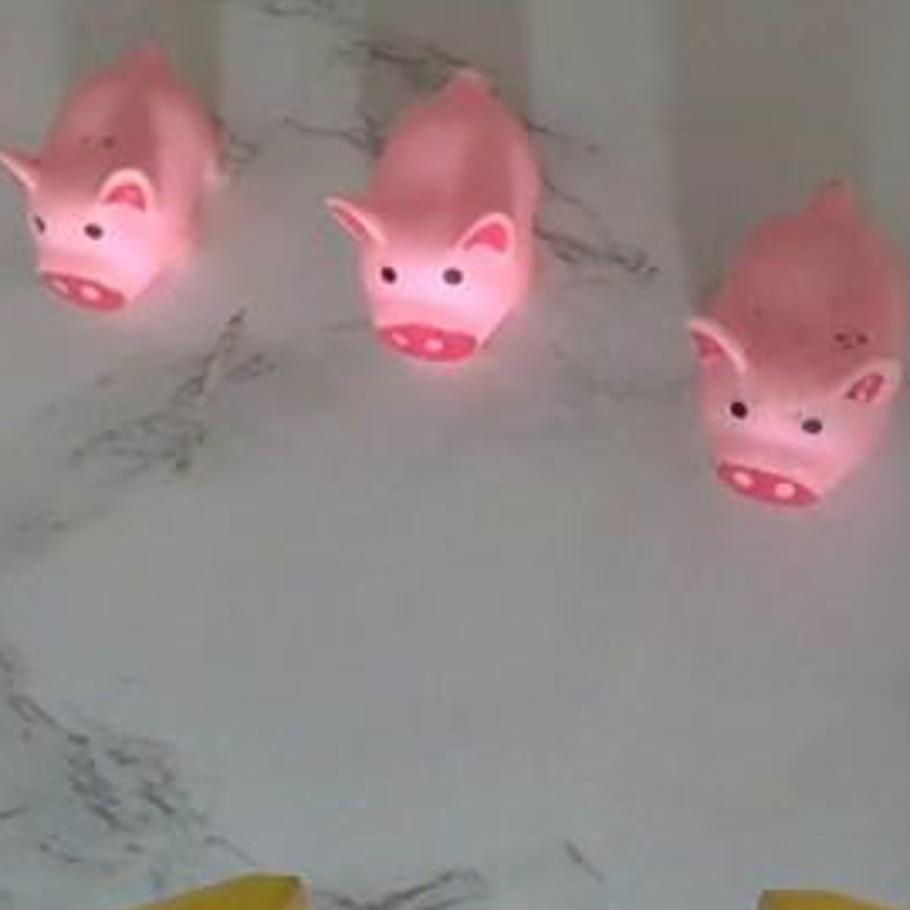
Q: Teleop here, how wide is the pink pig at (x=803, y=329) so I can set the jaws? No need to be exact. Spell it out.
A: Three centimetres
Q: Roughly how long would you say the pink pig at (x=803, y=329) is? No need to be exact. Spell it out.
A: Five centimetres
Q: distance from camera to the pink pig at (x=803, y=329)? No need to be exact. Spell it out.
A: Twenty centimetres
